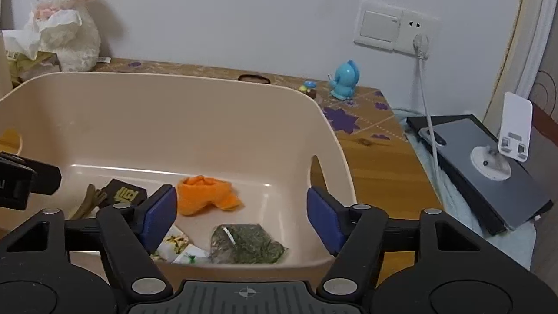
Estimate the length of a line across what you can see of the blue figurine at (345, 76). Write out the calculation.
True size ~ 7.4 cm
Opposite edges: (338, 99), (351, 60)
Size in the image = sqrt((351 - 338)**2 + (99 - 60)**2) = 41 px
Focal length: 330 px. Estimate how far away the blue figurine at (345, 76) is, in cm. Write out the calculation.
Depth = focal length * true size / size in the image = 330 * 7.4 / 41 = 59.6 cm
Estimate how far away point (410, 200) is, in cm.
35.4
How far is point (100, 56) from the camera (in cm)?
64.8
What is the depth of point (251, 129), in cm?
32.6
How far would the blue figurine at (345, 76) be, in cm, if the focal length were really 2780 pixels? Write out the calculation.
Depth = focal length * true size / size in the image = 2780 * 7.4 / 41 = 501.8 cm
